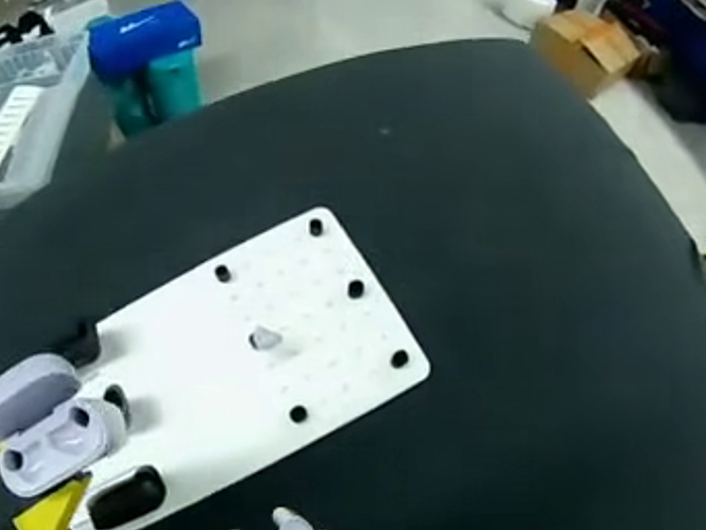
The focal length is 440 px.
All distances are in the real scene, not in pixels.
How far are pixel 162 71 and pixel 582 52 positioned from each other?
1609 mm

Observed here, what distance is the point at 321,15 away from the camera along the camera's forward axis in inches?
69.91

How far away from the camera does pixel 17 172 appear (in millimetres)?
517

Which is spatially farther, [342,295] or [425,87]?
[425,87]

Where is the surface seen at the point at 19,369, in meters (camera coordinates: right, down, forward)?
(-0.106, 0.028, 0.107)

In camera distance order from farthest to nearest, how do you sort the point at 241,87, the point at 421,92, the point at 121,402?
the point at 241,87
the point at 421,92
the point at 121,402

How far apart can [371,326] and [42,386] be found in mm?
234

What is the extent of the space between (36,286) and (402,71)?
43.4cm

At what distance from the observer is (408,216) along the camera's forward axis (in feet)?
1.207

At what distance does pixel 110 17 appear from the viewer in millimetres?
1087

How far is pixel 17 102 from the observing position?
0.583 metres

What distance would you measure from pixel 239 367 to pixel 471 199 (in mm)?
245

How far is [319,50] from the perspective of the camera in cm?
164.0

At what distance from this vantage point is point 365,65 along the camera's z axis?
1.515 ft

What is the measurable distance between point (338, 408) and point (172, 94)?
48.29 inches

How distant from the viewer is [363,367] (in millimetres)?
300

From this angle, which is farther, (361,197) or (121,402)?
(361,197)

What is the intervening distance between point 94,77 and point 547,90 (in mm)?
738

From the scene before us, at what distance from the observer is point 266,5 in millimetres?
1815

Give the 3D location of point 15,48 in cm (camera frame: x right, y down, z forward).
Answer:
(-56.4, -44.8, 55.1)

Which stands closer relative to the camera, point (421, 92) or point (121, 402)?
point (121, 402)

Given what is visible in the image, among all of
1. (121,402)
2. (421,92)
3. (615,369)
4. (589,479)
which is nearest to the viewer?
(121,402)

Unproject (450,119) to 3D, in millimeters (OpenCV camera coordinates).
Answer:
(102, -154, 429)
